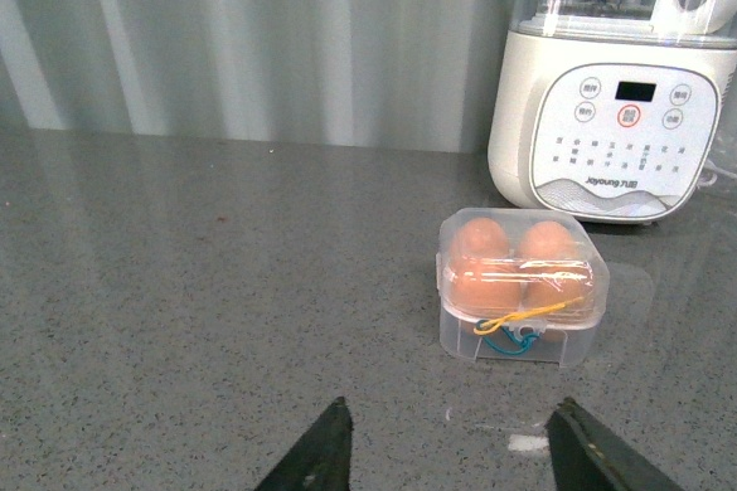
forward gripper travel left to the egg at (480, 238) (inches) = 9.1
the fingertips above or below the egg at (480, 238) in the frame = below
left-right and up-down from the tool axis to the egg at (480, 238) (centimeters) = right 4.3, then down 5.5
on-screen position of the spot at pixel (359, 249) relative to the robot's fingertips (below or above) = above
